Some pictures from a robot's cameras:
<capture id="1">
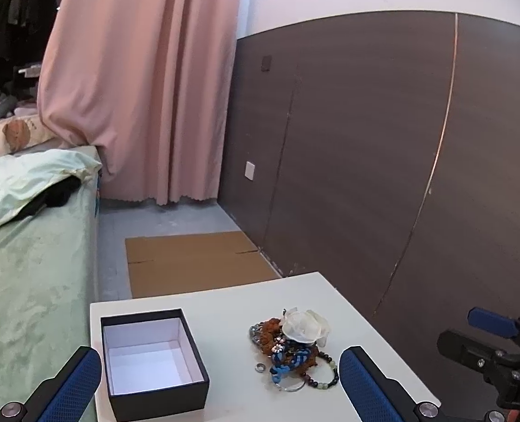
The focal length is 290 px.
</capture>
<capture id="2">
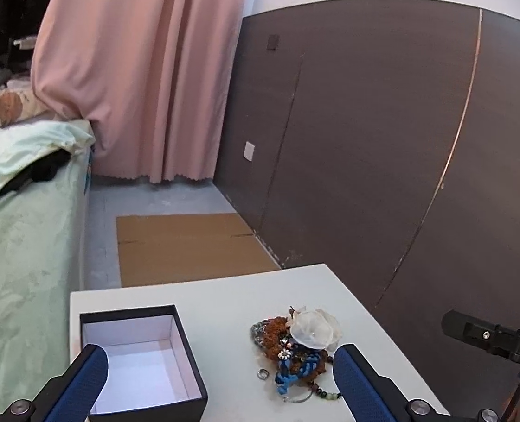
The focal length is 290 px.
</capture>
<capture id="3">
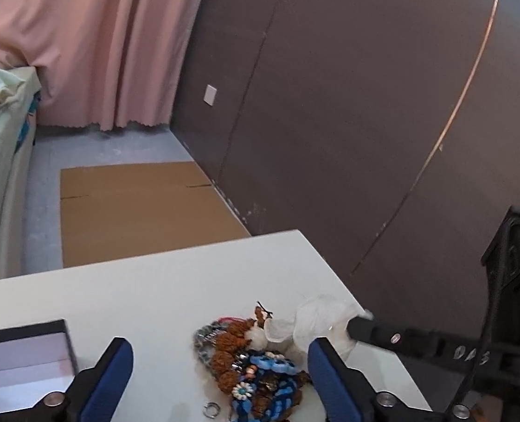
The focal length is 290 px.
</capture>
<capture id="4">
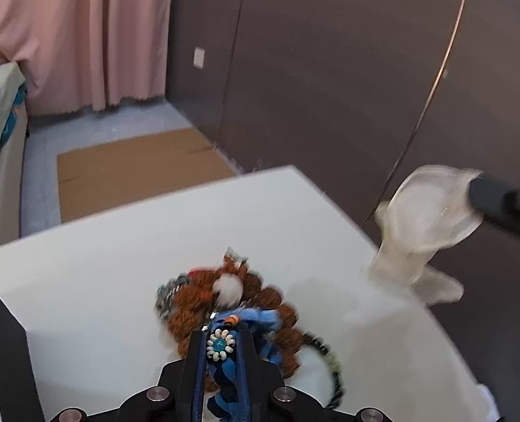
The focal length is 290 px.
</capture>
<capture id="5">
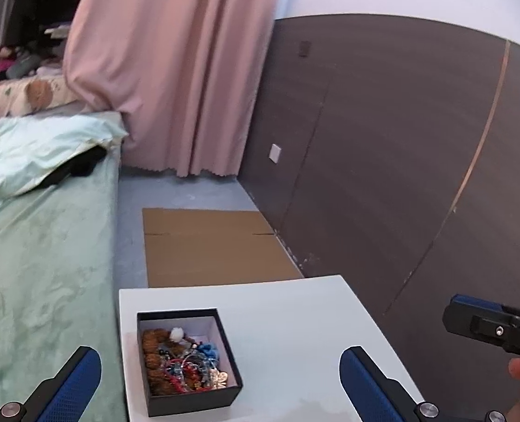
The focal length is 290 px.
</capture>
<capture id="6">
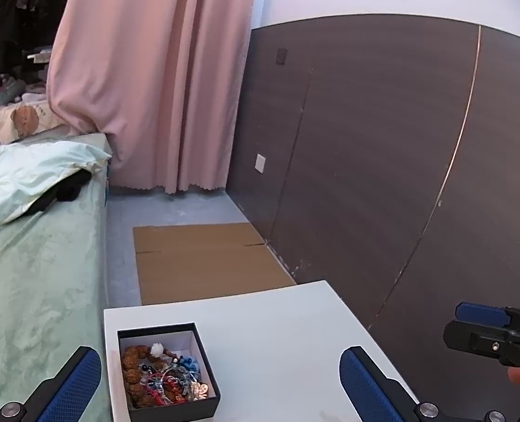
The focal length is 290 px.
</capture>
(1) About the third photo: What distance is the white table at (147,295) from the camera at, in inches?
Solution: 9.7 inches
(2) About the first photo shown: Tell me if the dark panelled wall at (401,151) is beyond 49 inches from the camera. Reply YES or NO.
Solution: NO
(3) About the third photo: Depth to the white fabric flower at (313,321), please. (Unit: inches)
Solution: 7.8 inches
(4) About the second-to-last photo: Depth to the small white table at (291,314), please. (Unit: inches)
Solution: 18.0 inches
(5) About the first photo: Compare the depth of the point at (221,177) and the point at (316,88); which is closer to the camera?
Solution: the point at (316,88)
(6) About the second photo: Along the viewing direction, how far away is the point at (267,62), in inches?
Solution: 53.0 inches
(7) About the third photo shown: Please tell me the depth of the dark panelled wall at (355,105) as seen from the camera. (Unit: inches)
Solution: 28.0 inches
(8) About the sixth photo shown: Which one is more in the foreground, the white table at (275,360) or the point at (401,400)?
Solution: the point at (401,400)
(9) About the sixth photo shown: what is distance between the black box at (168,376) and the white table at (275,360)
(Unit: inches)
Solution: 6.6 inches
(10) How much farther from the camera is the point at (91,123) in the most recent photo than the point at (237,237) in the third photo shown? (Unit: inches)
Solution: 11.7 inches
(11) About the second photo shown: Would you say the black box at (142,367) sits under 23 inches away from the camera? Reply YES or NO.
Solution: YES
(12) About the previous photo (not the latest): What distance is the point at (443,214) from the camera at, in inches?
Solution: 27.6 inches
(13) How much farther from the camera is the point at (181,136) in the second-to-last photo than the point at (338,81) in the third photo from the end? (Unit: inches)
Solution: 38.4 inches
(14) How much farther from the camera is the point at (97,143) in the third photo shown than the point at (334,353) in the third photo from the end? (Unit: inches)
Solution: 45.5 inches
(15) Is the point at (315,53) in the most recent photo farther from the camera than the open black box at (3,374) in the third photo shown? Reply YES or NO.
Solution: YES
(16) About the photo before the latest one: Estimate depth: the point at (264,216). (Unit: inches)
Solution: 65.4 inches
